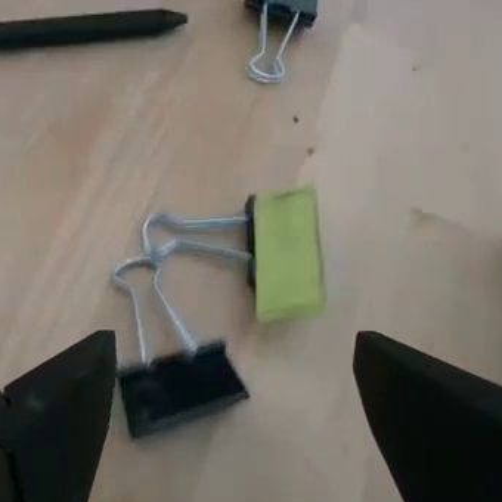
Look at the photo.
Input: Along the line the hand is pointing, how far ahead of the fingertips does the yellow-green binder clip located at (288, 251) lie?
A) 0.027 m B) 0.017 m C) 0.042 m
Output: C
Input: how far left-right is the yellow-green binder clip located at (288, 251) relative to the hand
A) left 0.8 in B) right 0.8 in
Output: B
